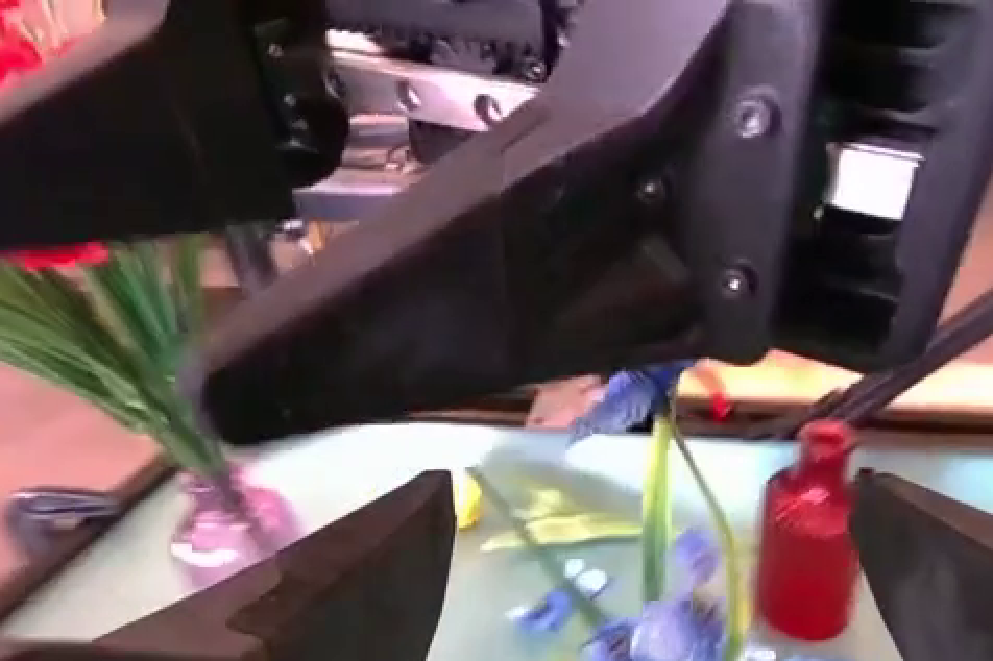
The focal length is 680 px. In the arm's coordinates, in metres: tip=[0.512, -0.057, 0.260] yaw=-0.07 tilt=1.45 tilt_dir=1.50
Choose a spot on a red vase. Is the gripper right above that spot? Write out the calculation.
Red vase: pixel (808, 553)
Spot straight below the gripper: (660, 499)
Gap right in the image ≈ 0.101 m
Gap up in the image ≈ 0.197 m, after correcting for the viewing angle (in raw pixels, the point is below the landing spot)
Image right, in the arm's axes = (cos(yaw), sin(yaw)) = (cos(-0.07), sin(-0.07)) = (0.998, -0.070)
Image up, in the arm's axes = (-sin(yaw), cos(yaw)) = (0.070, 0.998)
Move = gap right × image right + gap up × image up = 0.101 × (0.998, -0.070) + 0.197 × (0.070, 0.998) = (0.115, 0.190) m
Goal = tip + move = (0.512, -0.057) + (0.115, 0.190) = (0.627, 0.133) m
Distance to move = √(0.115² + 0.190²) = 0.222 m
Lined up (within 0.02 m)? 0.222 ≥ 0.02, so no
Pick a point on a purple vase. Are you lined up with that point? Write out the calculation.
Purple vase: pixel (228, 534)
Spot straight below the gripper: (660, 499)
Gap right in the image ≈ -0.202 m
Gap up in the image ≈ 0.184 m, after correcting for the viewing angle (in raw pixels, the point is below the landing spot)
Image right, in the arm's axes = (cos(yaw), sin(yaw)) = (cos(-0.07), sin(-0.07)) = (0.998, -0.070)
Image up, in the arm's axes = (-sin(yaw), cos(yaw)) = (0.070, 0.998)
Move = gap right × image right + gap up × image up = -0.202 × (0.998, -0.070) + 0.184 × (0.070, 0.998) = (-0.189, 0.198) m
Goal = tip + move = (0.512, -0.057) + (-0.189, 0.198) = (0.323, 0.141) m
Distance to move = √((-0.189)² + 0.198²) = 0.274 m
Lined up (within 0.02 m)? 0.274 ≥ 0.02, so no
